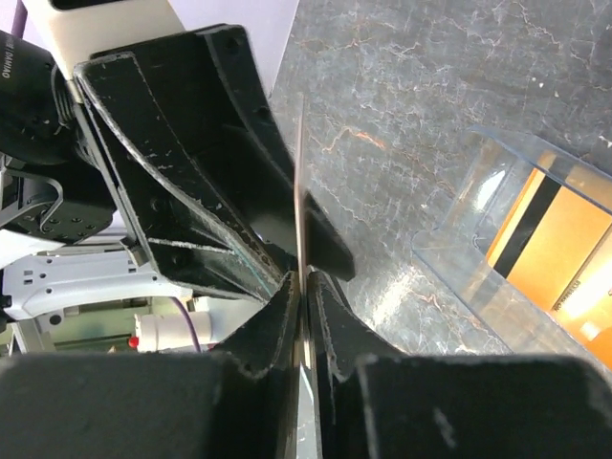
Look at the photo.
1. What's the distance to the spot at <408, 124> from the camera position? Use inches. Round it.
Depth: 15 in.
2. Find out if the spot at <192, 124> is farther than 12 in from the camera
no
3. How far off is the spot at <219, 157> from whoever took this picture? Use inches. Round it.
The depth is 7 in.
